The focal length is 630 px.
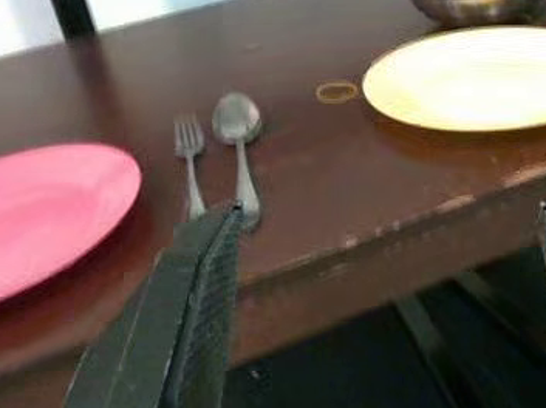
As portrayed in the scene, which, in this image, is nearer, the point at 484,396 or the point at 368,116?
the point at 368,116

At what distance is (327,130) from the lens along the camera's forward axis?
0.455 m

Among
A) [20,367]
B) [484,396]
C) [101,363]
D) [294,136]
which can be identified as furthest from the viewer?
[484,396]

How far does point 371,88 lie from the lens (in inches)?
18.67

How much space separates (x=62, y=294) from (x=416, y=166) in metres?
0.221

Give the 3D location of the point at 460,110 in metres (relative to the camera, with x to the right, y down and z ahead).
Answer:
(0.136, -0.068, 0.442)

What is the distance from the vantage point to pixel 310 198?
1.266 ft

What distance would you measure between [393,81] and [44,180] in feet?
0.900

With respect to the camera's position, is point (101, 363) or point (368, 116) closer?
point (101, 363)

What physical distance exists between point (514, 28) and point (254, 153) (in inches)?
10.07

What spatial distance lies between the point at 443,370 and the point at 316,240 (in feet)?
1.966

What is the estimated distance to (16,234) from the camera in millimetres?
415

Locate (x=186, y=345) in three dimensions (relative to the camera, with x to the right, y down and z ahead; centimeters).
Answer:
(-1.0, 1.6, 7.7)

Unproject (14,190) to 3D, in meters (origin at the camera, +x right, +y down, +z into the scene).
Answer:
(-0.187, -0.011, 0.470)

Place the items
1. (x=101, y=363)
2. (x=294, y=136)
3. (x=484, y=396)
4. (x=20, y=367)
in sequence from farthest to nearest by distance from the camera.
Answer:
(x=484, y=396) > (x=294, y=136) > (x=20, y=367) > (x=101, y=363)

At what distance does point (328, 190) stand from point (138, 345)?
31.7 centimetres

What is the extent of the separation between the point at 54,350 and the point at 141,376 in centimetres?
27.4

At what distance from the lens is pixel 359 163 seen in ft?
1.340

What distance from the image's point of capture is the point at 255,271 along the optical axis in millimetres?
342

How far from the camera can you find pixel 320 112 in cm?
48.5

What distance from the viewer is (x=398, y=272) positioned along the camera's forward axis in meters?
0.373

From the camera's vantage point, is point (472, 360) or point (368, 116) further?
point (472, 360)

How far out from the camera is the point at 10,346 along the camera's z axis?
0.329 meters
